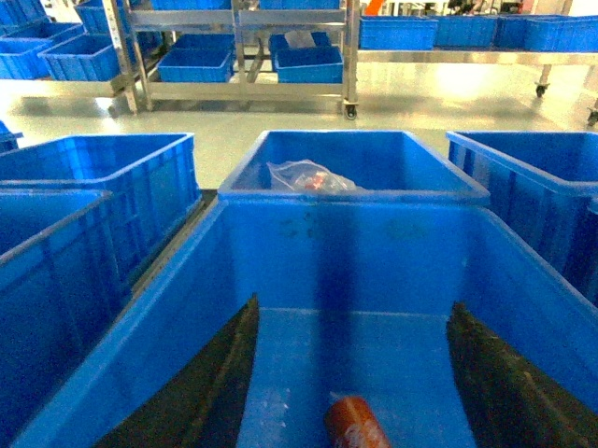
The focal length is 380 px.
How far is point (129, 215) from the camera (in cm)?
58.0
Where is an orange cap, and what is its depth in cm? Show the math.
Pixel: (354, 423)
Edges: (325, 422), (378, 422)
Span in the image = 378 − 325 = 53 px
Actual span ≈ 4.7 cm
Distance from the camera = focal length × actual span / span in the image = 380 × 4.7 / 53 = 33.7 cm
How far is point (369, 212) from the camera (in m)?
0.45
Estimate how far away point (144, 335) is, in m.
0.25
